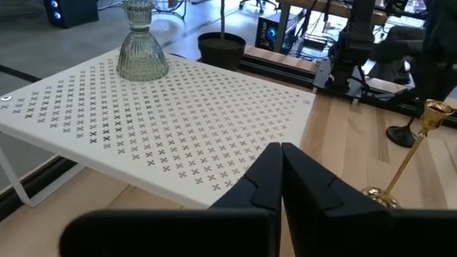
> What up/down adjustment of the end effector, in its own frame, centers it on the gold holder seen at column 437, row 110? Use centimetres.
5.6 cm down
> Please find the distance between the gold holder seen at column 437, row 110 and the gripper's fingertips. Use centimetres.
30.1 cm
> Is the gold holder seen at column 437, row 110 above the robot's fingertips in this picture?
yes
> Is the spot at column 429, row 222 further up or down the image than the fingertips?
down
